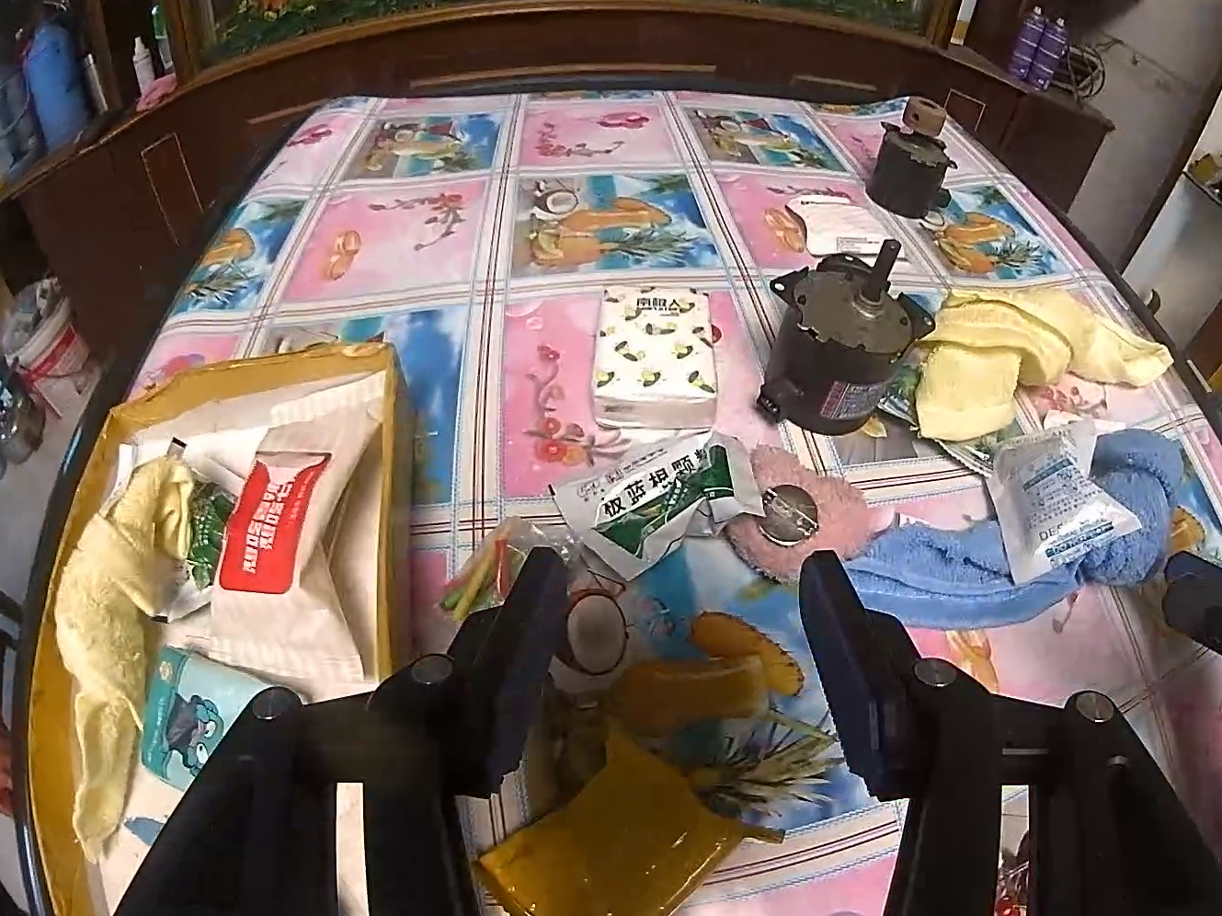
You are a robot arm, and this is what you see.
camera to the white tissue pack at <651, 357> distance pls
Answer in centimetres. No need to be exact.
Close to 25cm.

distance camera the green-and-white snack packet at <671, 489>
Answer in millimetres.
Estimated at 209mm.

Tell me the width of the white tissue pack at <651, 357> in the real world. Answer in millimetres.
About 52mm.

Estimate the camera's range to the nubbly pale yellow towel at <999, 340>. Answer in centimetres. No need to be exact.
26cm.

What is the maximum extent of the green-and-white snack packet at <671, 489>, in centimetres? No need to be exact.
7cm.

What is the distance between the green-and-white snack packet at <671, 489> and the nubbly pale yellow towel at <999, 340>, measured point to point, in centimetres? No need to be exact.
approx 19cm

